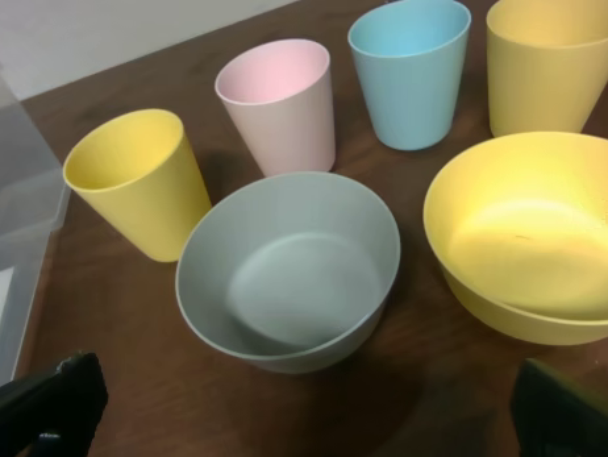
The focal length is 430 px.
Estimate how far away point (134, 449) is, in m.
0.22
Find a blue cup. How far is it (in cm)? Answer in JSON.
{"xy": [408, 34], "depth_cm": 30.1}
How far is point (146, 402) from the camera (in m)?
0.23
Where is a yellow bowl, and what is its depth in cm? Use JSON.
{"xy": [570, 229], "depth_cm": 24.3}
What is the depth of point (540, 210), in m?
0.25
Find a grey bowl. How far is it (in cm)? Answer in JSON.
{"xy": [288, 262], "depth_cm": 27.4}
